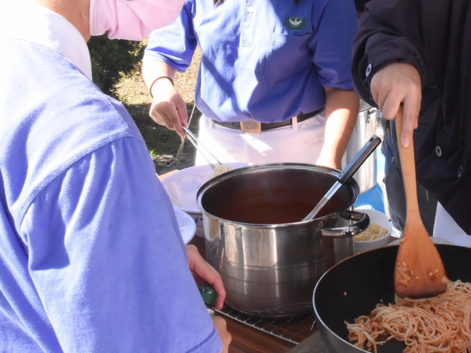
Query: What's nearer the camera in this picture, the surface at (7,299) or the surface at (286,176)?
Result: surface at (7,299)
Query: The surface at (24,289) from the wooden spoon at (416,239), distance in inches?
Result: 19.2
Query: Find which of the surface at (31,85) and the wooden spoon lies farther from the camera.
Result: wooden spoon
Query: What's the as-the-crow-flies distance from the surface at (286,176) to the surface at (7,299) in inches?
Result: 19.7
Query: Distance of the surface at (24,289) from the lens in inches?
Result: 34.1
